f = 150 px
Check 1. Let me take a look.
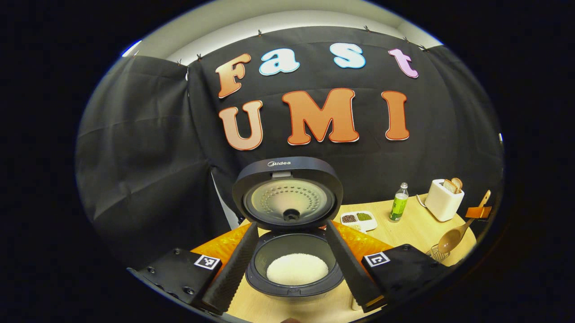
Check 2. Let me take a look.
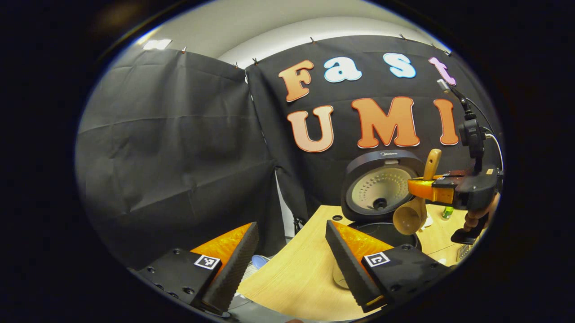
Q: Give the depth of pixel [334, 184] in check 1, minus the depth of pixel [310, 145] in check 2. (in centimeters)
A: -68.7 cm
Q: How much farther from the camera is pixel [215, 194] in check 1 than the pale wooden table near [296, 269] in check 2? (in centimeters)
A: 65.3 cm
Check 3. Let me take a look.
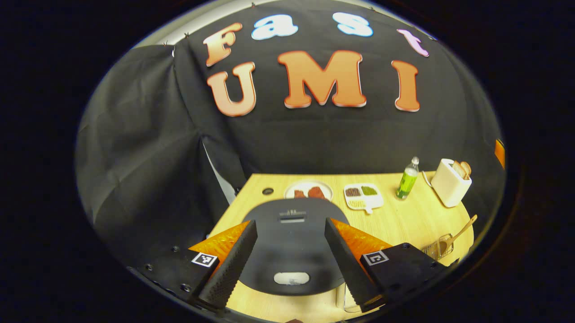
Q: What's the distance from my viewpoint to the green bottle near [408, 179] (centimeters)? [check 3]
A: 40.1 cm
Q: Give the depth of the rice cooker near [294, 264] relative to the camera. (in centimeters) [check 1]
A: 33.1 cm
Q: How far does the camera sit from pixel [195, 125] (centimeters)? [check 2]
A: 61.1 cm
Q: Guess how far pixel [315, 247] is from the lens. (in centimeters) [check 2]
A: 46.8 cm
